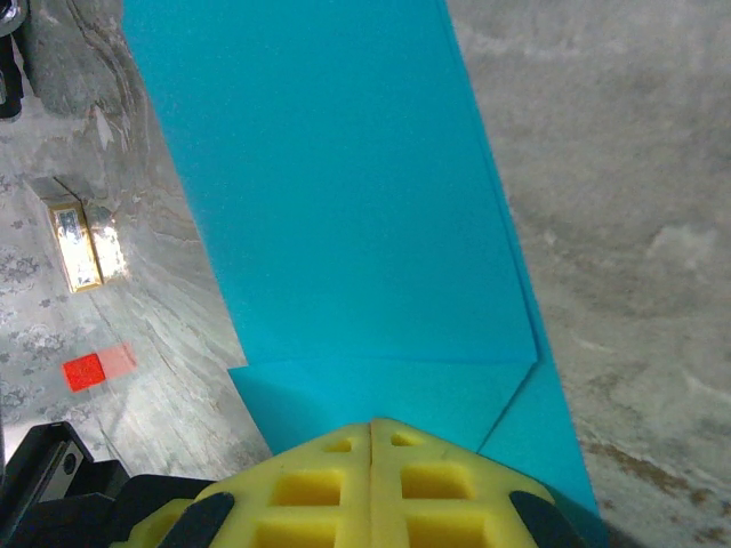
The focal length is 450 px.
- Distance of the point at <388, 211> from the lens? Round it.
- 7 centimetres.
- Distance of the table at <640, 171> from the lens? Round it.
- 4 centimetres.
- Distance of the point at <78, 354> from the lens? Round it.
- 63 centimetres.
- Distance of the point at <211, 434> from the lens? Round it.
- 20 centimetres.
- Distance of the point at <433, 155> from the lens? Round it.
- 6 centimetres.
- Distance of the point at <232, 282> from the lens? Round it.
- 13 centimetres.
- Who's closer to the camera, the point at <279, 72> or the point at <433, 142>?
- The point at <433, 142>.
